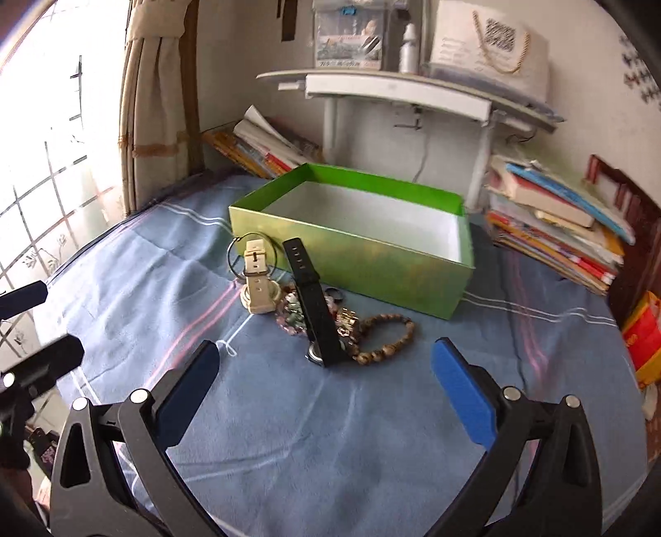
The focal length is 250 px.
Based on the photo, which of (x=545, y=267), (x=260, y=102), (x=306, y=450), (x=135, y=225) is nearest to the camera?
(x=306, y=450)

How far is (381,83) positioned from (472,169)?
0.365m

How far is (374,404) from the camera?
18.1cm

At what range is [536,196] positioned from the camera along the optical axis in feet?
0.883

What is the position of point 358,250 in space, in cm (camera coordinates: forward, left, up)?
(24.4, -3.1, 1.8)

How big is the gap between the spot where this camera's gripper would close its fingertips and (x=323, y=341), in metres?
0.066

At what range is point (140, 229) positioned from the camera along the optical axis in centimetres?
38.0

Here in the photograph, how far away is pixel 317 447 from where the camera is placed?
0.151 meters

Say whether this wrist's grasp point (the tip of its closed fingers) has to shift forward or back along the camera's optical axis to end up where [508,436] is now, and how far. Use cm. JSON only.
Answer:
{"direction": "back", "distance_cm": 8.6}

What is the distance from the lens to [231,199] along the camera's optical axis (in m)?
0.458

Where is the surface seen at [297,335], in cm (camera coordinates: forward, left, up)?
(23.3, 2.8, -6.3)

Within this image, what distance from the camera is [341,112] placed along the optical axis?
0.543 metres

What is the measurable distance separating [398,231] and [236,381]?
0.299 metres

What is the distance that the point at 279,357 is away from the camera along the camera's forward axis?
0.699 ft

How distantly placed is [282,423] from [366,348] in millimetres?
101

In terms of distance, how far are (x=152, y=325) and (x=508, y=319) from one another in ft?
1.347

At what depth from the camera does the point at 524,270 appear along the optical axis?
316 millimetres

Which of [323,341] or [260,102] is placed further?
[260,102]

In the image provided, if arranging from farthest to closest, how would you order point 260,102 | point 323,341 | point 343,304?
1. point 260,102
2. point 343,304
3. point 323,341

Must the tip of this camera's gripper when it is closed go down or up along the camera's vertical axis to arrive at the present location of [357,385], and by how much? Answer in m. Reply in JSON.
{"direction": "down", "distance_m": 0.060}

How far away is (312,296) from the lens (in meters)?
0.196

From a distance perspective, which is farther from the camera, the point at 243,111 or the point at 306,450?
the point at 243,111

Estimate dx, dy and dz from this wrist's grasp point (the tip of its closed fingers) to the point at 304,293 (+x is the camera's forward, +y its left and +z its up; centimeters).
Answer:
(6.7, 1.8, 1.7)

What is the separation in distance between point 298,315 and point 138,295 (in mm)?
211

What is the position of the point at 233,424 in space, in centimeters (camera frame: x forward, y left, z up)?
(16.0, 7.2, -12.0)

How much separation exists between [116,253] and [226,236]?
21.0 cm
